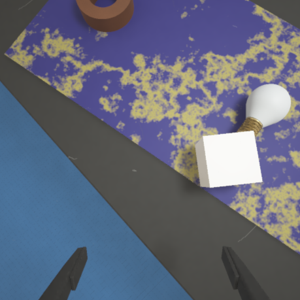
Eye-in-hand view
From the viewpoint of this photo, the cube seen at (x=227, y=159) is 17.1 cm away.
For the bulb seen at (x=265, y=107) versus the point at (x=89, y=160), closer to the camera is the bulb seen at (x=265, y=107).
Of the point at (x=117, y=174) and the point at (x=43, y=225), nearest the camera position is the point at (x=117, y=174).
The estimated depth of the point at (x=114, y=115) from the camera is 22.5 cm.
The depth at the point at (x=184, y=17) is 23.8 cm.
The actual distance between the bulb seen at (x=265, y=107) and the point at (x=254, y=63) is close to 7.0 cm.
The distance between the lens and the point at (x=107, y=146) is 22.2 cm.
